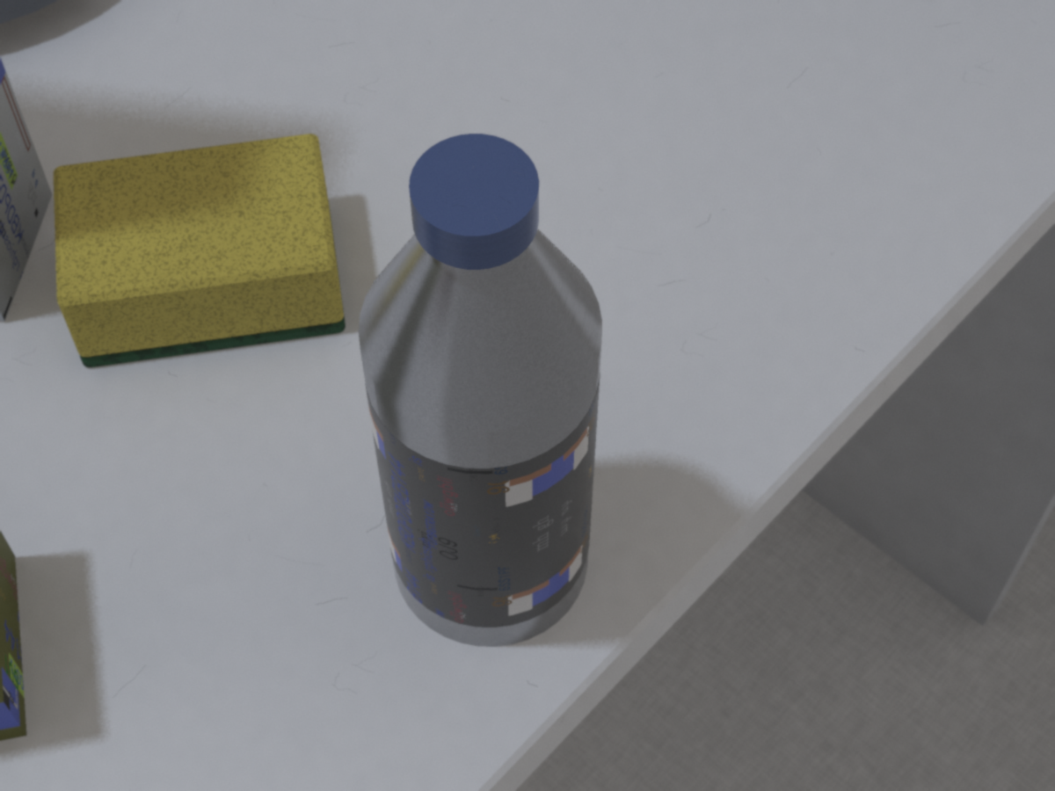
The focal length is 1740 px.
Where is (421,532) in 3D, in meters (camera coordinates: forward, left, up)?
(0.493, 0.030, -0.039)

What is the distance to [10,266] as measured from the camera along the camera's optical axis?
611 millimetres

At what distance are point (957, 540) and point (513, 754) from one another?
2.727 ft

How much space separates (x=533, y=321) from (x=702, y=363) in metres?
0.191

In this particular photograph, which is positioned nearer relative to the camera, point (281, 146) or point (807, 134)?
point (281, 146)

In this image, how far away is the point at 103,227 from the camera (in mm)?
585

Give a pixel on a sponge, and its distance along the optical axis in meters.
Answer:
(196,250), 0.579 meters

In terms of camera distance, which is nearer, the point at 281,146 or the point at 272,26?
the point at 281,146

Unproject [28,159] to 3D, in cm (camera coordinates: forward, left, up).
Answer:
(61.5, 17.6, 8.3)

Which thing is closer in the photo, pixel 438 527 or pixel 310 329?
pixel 438 527

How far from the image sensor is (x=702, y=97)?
0.667 m

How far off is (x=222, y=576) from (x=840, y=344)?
22.6cm

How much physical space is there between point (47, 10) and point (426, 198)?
355mm

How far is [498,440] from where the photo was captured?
43.9cm

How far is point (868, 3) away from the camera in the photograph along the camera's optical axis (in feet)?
2.273

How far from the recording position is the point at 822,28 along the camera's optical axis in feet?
2.250

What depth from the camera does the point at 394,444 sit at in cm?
45.9

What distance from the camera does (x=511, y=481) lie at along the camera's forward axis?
1.503 feet
